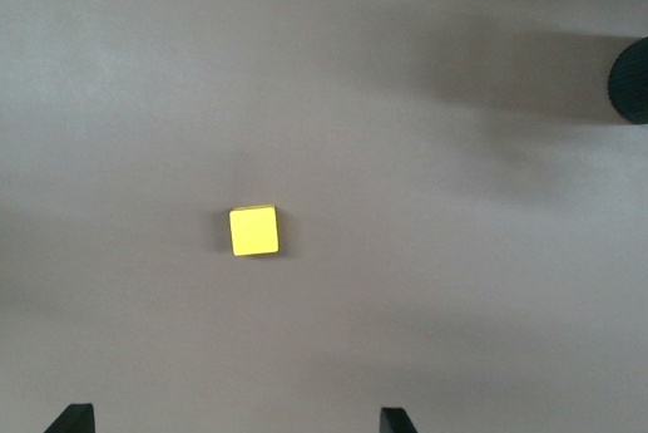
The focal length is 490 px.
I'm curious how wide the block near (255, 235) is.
50 mm
